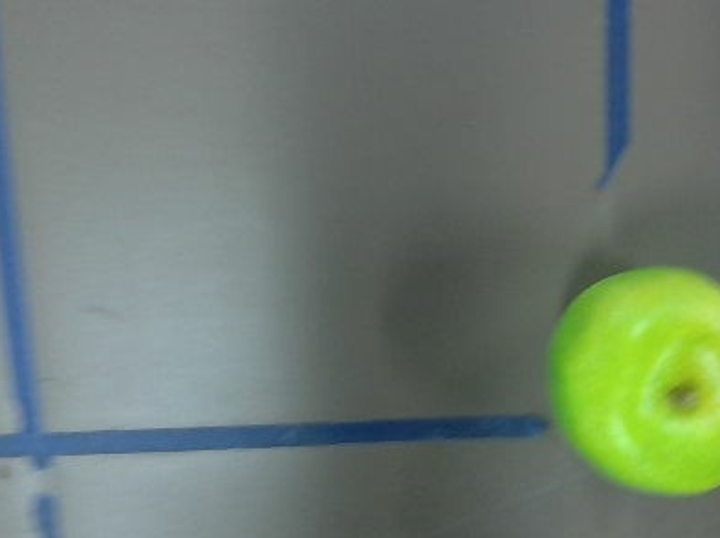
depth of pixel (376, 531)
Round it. 0.39 metres.
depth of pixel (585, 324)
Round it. 0.32 metres.
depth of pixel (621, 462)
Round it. 0.31 metres.
